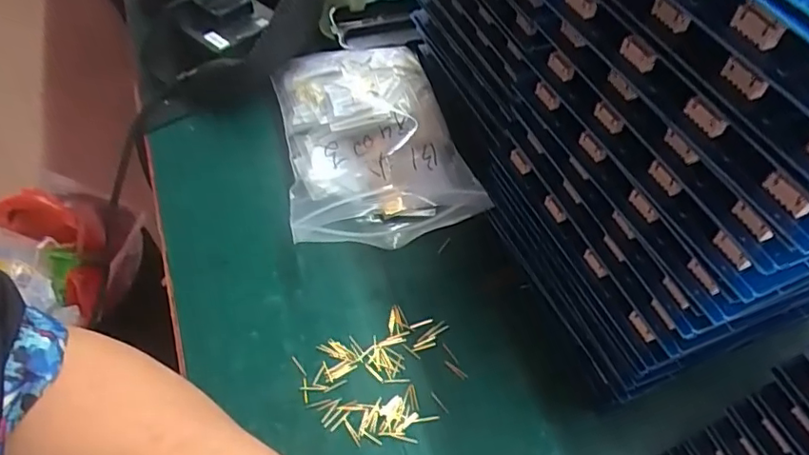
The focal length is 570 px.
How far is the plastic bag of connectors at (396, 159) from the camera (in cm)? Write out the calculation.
Edge pixels: (289, 203), (492, 203)
Real size ≈ 16.2 cm
Size in the image = 492 − 289 = 203 px
Distance from the camera = focal length × real size ÷ size in the image = 570 × 16.2 ÷ 203 = 45.5 cm
